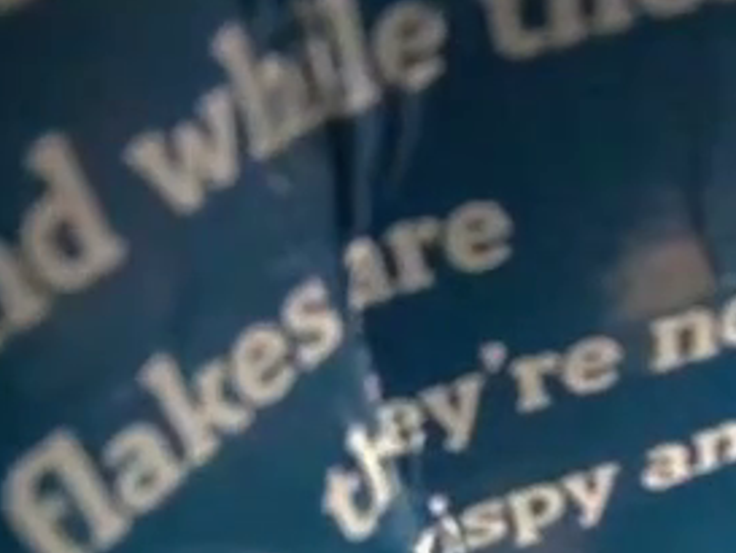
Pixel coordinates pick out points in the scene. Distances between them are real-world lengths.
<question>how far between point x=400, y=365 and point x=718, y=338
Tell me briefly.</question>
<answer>About 0.025 m apart.</answer>
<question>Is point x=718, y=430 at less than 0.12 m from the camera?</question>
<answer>yes</answer>
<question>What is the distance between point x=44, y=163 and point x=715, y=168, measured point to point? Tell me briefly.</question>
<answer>approx 0.046 m</answer>
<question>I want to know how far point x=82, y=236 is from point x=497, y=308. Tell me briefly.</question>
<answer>Best guess: 0.031 m.</answer>
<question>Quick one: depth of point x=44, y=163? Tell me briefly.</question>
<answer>That's 0.047 m.</answer>
